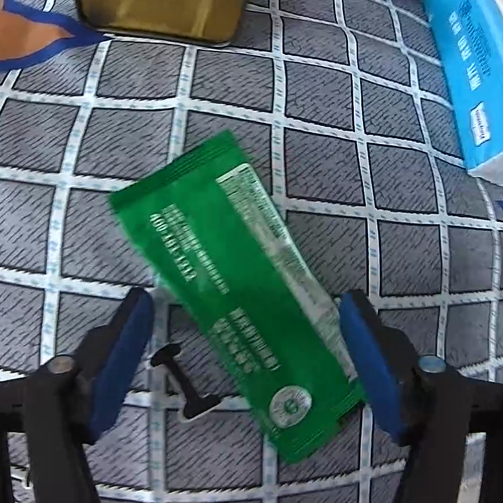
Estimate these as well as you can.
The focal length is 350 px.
### Measured side to side, is the green foil packet at x=203, y=219 larger than 7 cm? True or false?
False.

### Say the depth of the green foil packet at x=203, y=219. I need it in cm. Just the number.
12.8

